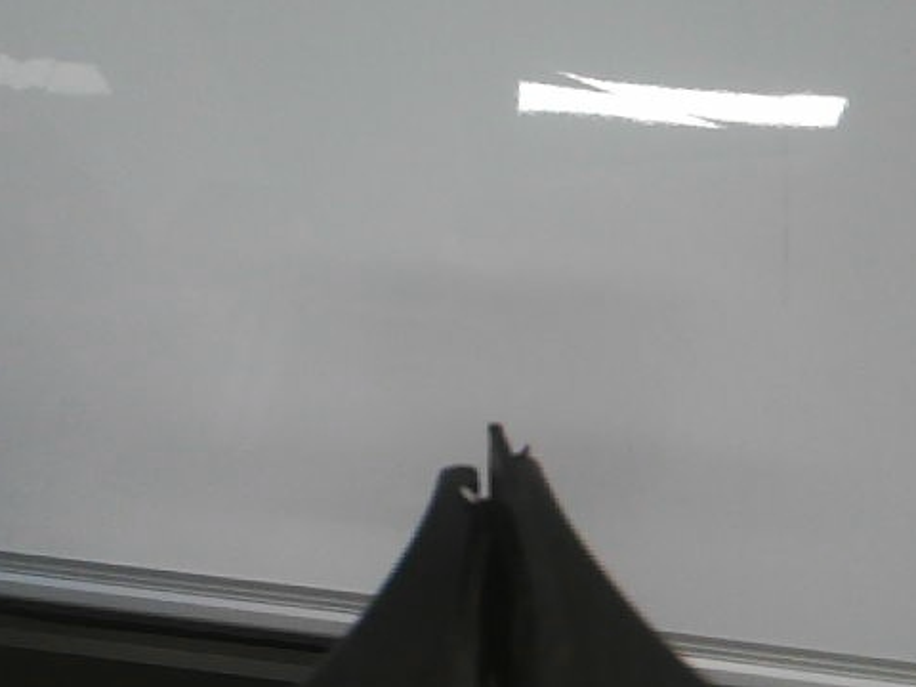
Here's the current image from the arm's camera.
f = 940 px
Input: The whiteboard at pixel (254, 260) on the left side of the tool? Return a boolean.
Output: true
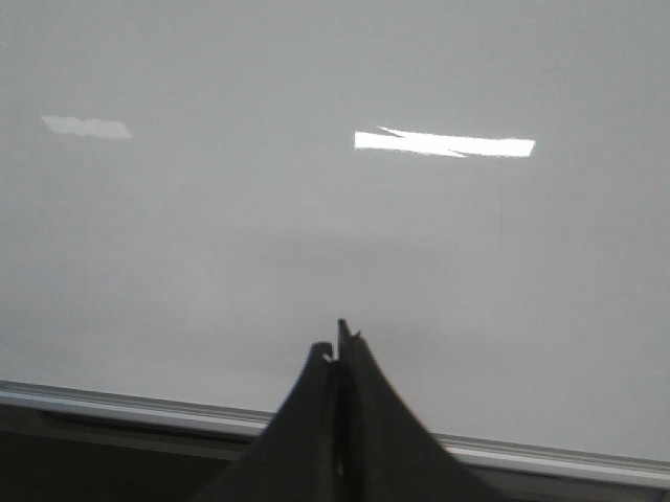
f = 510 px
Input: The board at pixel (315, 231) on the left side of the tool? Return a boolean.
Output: true
